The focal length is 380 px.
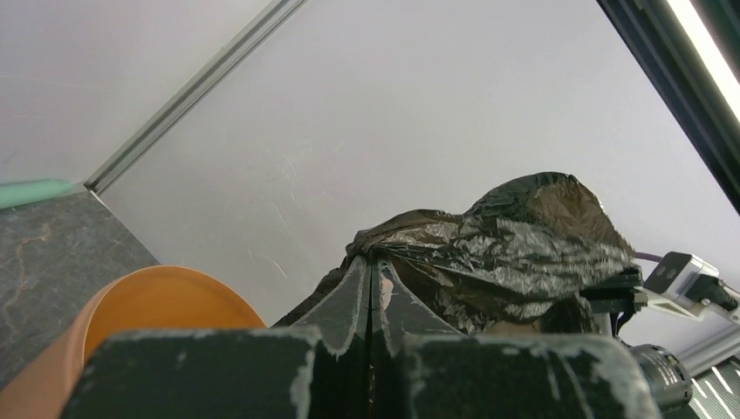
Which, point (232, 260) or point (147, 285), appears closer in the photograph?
point (147, 285)

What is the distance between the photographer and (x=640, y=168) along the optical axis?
68.9cm

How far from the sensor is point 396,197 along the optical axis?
734mm

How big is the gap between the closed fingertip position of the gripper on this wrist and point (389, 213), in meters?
0.593

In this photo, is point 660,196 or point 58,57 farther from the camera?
point 660,196

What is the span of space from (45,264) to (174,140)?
0.986 ft

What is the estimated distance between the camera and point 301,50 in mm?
692

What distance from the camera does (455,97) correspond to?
2.260 feet

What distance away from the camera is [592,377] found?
0.099ft

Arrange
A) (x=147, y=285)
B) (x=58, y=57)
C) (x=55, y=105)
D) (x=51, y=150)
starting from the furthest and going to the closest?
(x=51, y=150) → (x=55, y=105) → (x=58, y=57) → (x=147, y=285)

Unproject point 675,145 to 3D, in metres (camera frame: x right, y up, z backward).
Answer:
(0.543, 0.119, -0.676)

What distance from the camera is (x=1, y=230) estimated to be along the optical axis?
1.766 ft

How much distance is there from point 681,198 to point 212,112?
900mm

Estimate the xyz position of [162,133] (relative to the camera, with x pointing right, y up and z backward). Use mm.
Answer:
(-415, 151, -728)

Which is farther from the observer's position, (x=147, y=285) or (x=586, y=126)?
(x=586, y=126)

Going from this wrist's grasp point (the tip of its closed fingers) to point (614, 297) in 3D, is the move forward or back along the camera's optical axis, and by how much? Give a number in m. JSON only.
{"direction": "forward", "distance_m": 0.149}

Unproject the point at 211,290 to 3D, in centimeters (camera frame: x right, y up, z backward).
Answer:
(-20.4, -9.8, -46.5)

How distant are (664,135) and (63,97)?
3.122 feet

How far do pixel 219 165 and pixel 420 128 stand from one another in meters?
0.400

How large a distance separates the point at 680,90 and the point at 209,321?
2643 mm

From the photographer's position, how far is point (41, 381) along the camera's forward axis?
305 millimetres

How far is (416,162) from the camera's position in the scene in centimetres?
71.8

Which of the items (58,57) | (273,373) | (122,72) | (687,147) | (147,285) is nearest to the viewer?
(273,373)

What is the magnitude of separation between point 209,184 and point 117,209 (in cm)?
20.9

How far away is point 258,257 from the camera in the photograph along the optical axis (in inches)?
30.59

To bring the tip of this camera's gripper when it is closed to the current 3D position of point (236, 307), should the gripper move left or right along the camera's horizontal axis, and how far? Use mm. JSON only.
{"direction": "left", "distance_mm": 176}

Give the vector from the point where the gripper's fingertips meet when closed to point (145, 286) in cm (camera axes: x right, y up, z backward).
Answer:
(-24.4, -6.2, -24.9)
